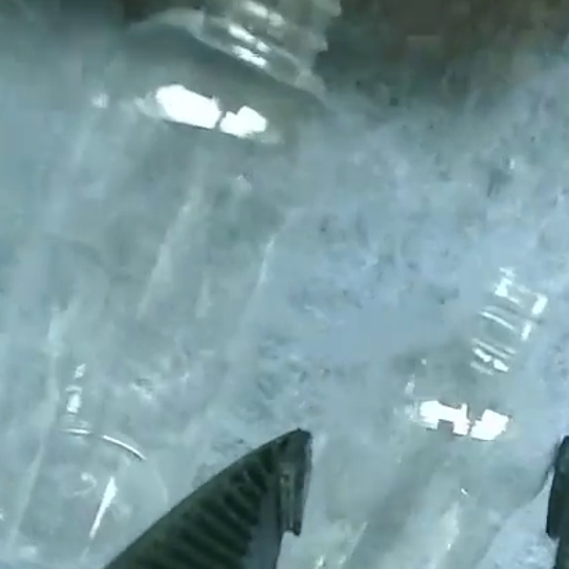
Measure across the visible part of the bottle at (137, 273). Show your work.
Real size: about 4.8 cm
Edge pixels: (18, 247), (250, 298)
Apparent size = sqrt((250 - 18)^2 + (298 - 247)^2) = 238 px
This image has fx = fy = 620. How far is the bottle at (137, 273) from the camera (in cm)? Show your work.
Depth = focal length * real size / apparent size = 620 * 4.8 / 238 = 12.5 cm
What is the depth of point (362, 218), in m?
0.124
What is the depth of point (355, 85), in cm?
11.4
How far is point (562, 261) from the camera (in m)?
0.127
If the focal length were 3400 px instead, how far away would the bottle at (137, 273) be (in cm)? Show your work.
Depth = focal length * real size / apparent size = 3400 * 4.8 / 238 = 68.6 cm
